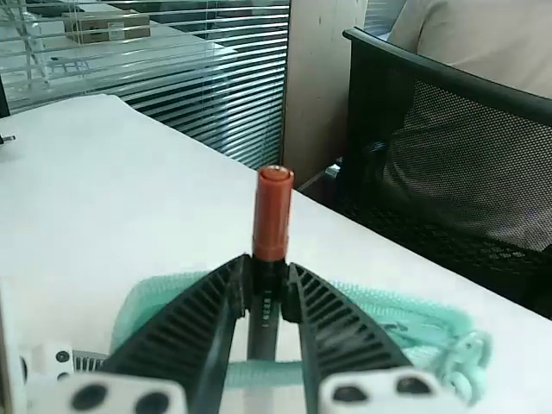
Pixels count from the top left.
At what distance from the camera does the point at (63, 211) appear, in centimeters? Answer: 45.4 cm from the camera.
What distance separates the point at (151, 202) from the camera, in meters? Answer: The camera is 0.493 m from the point at (151, 202).
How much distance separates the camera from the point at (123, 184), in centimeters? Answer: Close to 51.4 cm.
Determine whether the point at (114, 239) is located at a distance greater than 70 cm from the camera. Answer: Nope
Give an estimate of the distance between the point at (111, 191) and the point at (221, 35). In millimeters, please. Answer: Roughly 771 mm.
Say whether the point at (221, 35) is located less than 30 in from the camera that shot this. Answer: Nope
